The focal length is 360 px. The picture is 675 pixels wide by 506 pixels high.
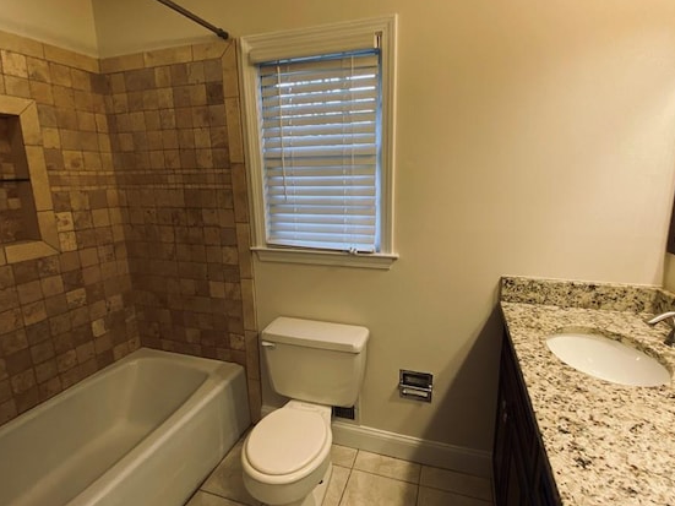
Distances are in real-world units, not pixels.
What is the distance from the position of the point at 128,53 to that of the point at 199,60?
18.1 inches

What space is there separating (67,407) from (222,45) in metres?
1.96

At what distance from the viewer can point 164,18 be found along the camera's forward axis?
5.89 ft

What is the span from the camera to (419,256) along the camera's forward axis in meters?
1.64

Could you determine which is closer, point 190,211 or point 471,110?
point 471,110

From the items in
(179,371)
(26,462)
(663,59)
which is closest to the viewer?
(663,59)

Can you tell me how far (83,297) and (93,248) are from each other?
27cm

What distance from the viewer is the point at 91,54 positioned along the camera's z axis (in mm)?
1937

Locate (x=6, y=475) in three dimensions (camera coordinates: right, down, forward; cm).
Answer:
(-143, 96, 157)

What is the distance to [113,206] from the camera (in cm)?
208

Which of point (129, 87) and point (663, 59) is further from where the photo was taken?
point (129, 87)

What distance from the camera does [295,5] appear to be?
5.16ft

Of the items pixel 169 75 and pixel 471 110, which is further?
pixel 169 75

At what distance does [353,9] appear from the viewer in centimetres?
151

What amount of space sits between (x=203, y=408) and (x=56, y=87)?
5.70 ft

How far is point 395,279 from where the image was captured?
66.8 inches

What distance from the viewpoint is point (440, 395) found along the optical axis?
5.74ft

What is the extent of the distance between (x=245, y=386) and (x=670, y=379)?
186 centimetres

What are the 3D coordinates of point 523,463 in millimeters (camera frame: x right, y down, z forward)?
(523, 590, 1000)

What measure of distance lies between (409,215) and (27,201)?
1833 millimetres

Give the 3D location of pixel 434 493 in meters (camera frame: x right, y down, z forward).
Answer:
(0.45, 1.12, 1.67)

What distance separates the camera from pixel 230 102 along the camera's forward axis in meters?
1.75

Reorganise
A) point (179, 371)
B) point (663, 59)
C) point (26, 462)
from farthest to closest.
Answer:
point (179, 371), point (26, 462), point (663, 59)
